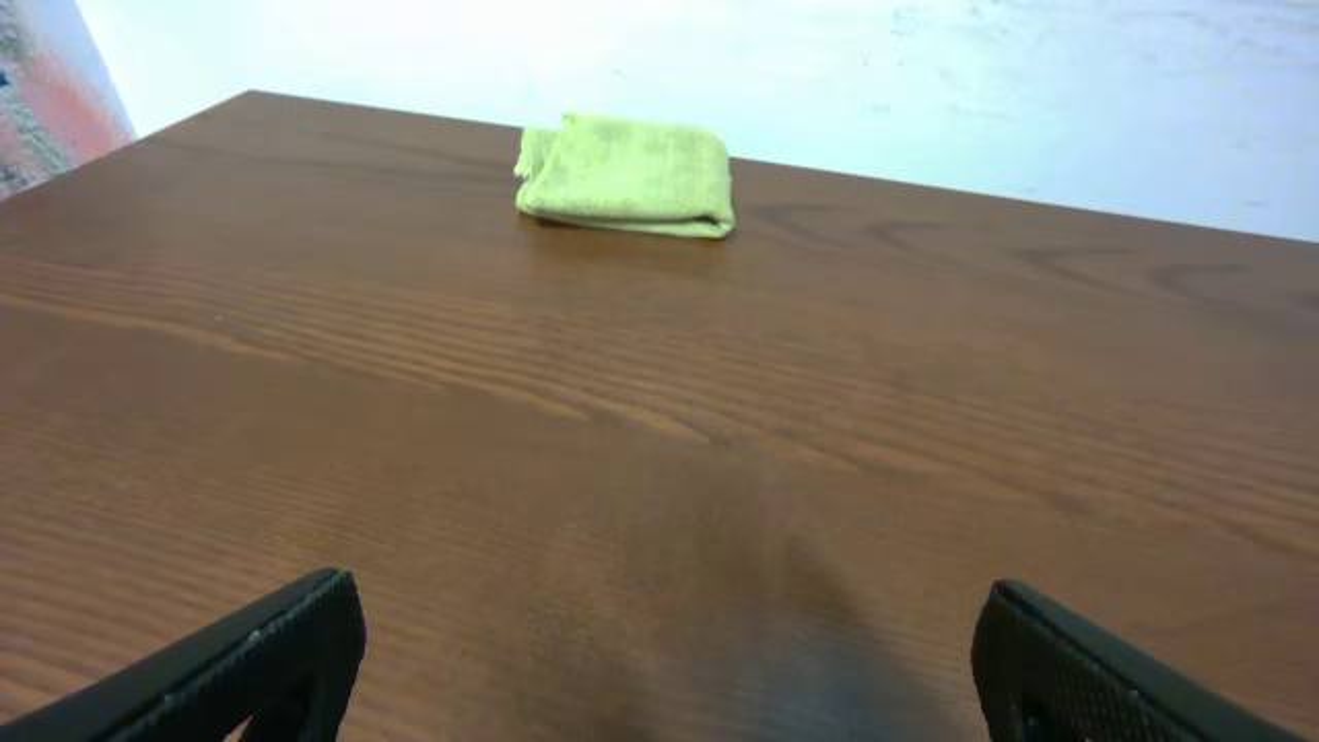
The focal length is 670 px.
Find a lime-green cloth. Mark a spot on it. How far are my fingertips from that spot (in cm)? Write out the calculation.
Where the fingertips would meet: at (657, 609), depth ~ 9.5 cm
Lime-green cloth: at (621, 174), depth ~ 47.3 cm
Ahead = object depth - fingertip depth = 47.3 - 9.5 = 37.8 cm
Right of the fingertips ~ -2.9 cm
Down from the fingertips ~ -17.4 cm
Straight-line distance = sqrt(ahead**2 + right**2 + down**2) = sqrt(37.8**2 + (-2.9)**2 + (-17.4)**2) = 41.7 cm
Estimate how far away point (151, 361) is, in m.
0.344
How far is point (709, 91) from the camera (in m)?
0.606
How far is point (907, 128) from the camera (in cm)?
58.9
